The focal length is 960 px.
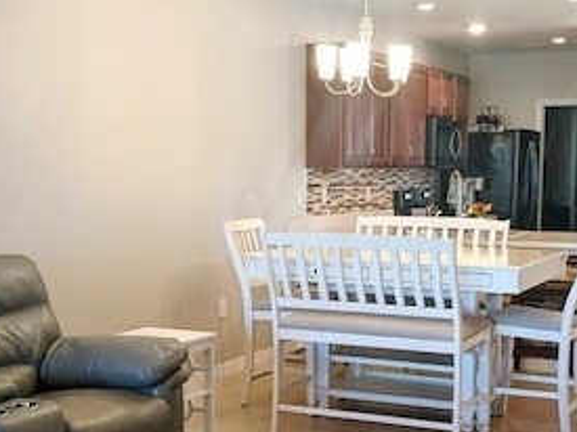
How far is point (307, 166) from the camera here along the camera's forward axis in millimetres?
6756

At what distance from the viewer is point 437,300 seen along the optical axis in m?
4.20

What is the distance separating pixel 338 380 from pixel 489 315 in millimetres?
1352

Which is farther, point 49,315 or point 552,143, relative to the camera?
point 552,143

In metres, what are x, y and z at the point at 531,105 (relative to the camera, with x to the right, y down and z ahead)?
(2.40, -1.08, 9.36)

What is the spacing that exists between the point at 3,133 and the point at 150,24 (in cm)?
121

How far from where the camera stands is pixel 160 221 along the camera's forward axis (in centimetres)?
529

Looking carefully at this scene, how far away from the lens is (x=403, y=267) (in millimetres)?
4280

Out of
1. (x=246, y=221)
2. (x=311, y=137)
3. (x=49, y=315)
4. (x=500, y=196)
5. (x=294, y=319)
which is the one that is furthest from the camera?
(x=500, y=196)

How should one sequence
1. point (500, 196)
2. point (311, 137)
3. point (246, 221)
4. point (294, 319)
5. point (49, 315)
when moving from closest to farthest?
point (49, 315) → point (294, 319) → point (246, 221) → point (311, 137) → point (500, 196)

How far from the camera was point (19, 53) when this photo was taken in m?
4.39

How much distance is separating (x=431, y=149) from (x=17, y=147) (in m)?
4.57

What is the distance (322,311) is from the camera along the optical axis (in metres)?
4.62

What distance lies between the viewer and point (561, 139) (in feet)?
30.4

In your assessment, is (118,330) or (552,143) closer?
(118,330)

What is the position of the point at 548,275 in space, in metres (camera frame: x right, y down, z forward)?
(1.29, 0.30, 4.67)

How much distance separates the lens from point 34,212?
447cm

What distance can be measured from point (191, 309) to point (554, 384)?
210 cm

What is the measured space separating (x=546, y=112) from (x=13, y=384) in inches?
279

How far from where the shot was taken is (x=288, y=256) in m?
4.60

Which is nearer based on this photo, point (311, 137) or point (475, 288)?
point (475, 288)

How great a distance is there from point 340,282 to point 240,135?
1.84 meters

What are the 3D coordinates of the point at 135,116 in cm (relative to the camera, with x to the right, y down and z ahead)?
(-79, -51, 510)
